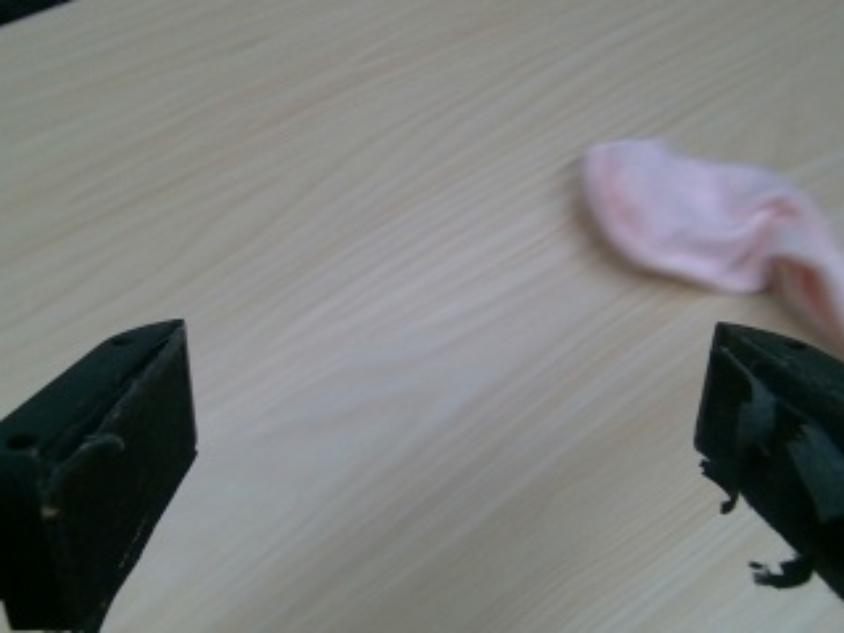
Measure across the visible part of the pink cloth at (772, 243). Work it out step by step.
True span ≈ 4.7 cm
Edges: (751, 290), (797, 190)
Span in the image = √((797 − 751)² + (290 − 190)²) = 110 px
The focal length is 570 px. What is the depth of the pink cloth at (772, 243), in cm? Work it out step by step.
Depth = focal length × true span ÷ span in the image = 570 × 4.7 ÷ 110 = 24.4 cm
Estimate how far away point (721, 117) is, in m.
0.295
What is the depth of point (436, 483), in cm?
20.8
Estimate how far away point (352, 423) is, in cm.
22.1
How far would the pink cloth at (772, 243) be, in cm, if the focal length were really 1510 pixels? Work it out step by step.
Depth = focal length × true span ÷ span in the image = 1510 × 4.7 ÷ 110 = 64.5 cm
